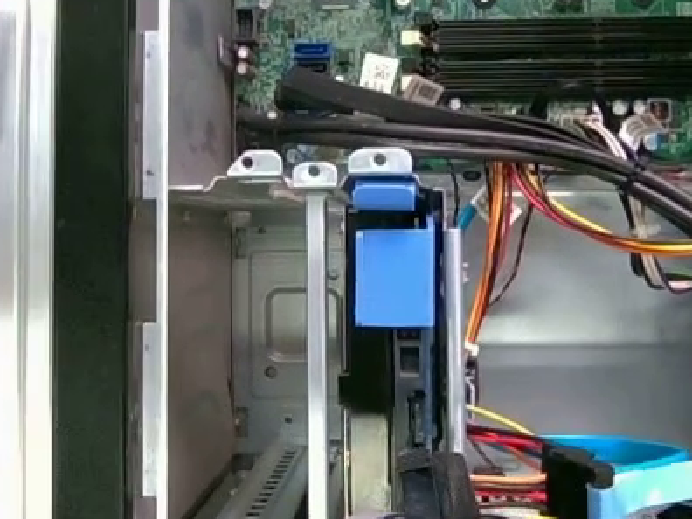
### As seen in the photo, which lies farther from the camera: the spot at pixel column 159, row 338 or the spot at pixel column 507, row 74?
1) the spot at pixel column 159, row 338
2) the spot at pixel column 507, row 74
2

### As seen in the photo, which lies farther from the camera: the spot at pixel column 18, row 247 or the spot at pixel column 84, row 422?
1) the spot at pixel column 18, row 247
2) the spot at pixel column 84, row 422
1

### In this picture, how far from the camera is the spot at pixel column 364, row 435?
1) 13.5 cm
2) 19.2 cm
2

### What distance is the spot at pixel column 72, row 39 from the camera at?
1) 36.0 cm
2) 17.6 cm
2

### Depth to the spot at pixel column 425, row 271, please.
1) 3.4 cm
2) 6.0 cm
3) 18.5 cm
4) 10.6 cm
3

